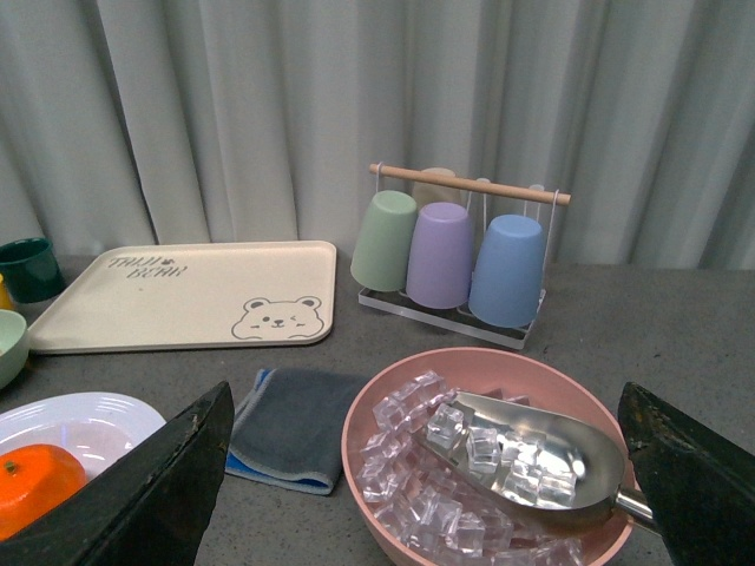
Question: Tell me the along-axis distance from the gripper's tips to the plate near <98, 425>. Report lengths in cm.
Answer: The axial distance from the jaws to the plate near <98, 425> is 23.8 centimeters.

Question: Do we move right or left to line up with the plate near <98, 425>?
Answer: The plate near <98, 425> is positioned to the gripper's left.

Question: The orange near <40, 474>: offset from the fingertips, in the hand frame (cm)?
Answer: The three-part move needed to put the fingertips on the orange near <40, 474> is 26.0 centimeters to the left, 22.4 centimeters down and 15.4 centimeters forward.

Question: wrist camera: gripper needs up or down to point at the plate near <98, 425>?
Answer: To aim directly at the plate near <98, 425>, the end effector must shift, in its own camera frame, down.

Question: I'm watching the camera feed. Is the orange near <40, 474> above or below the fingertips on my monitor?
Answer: The orange near <40, 474> appears below the fingertips in the picture.

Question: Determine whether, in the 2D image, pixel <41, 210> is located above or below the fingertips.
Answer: In the 2D image, pixel <41, 210> is above the fingertips.

